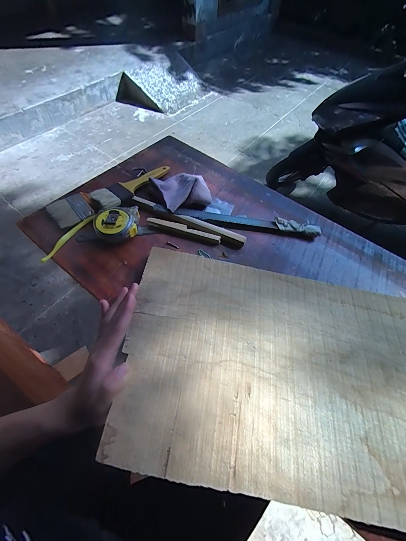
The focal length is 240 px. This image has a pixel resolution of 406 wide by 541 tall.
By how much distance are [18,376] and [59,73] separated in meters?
2.55

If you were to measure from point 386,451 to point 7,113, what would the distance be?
278.9 centimetres

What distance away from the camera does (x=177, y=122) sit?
7.058 feet

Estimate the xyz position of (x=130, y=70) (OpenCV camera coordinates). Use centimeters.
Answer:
(-63.2, -175.1, 208.3)

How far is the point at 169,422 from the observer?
0.27m

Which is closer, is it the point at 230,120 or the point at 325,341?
the point at 325,341

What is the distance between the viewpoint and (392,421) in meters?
0.28

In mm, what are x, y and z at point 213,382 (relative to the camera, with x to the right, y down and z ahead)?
(13, 137, 293)

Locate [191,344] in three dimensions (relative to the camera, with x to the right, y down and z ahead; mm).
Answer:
(-15, 98, 313)

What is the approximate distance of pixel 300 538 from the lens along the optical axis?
0.85 metres

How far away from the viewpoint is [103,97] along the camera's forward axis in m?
2.16

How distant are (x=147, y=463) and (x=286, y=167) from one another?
1.67 m

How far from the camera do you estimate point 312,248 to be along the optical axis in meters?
0.43

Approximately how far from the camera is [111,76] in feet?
7.05

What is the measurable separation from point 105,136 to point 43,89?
649mm

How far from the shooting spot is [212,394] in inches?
11.25

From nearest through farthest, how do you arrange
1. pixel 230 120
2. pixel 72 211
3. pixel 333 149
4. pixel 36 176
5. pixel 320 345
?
1. pixel 320 345
2. pixel 72 211
3. pixel 333 149
4. pixel 36 176
5. pixel 230 120

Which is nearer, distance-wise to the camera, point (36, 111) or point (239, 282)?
point (239, 282)

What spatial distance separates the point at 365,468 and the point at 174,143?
25.52 inches

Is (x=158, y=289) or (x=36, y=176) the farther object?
(x=36, y=176)

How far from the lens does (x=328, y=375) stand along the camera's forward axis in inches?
11.89

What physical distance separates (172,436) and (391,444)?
246mm

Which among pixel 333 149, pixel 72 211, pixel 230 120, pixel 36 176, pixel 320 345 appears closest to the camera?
pixel 320 345
